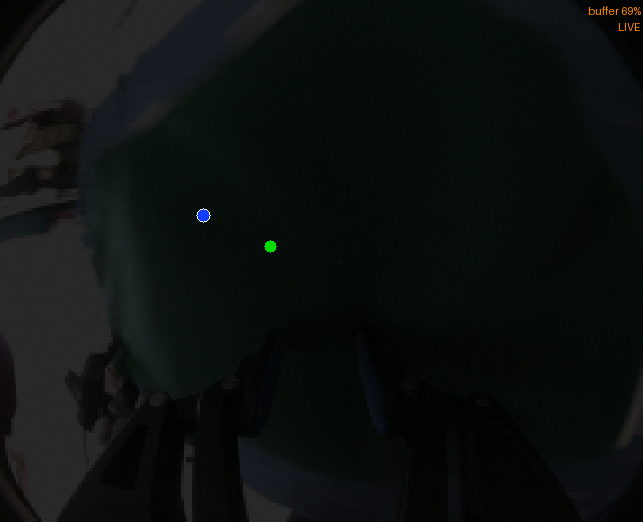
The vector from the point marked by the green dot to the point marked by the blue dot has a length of 5 centimeters.
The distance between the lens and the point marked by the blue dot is 12 centimeters.
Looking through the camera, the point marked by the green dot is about 11 centimeters away.
